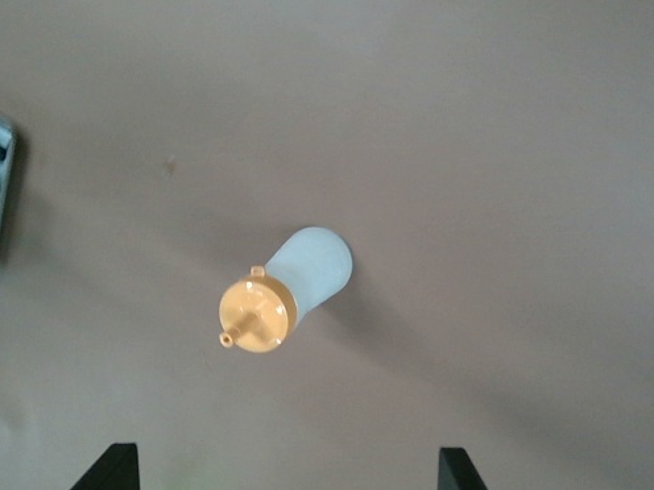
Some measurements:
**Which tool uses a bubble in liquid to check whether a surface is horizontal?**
A spirit level

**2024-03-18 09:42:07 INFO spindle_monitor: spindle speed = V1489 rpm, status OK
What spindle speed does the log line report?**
V1489 rpm

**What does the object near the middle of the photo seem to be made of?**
Plastic

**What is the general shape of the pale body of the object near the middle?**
A cylinder with a rounded end

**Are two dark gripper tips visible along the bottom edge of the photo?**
Yes, two dark tips show at the bottom edge.

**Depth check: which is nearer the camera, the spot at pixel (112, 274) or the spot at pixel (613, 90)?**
Going with the spot at pixel (613, 90).

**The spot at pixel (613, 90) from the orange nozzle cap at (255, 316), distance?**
roughly 326 mm

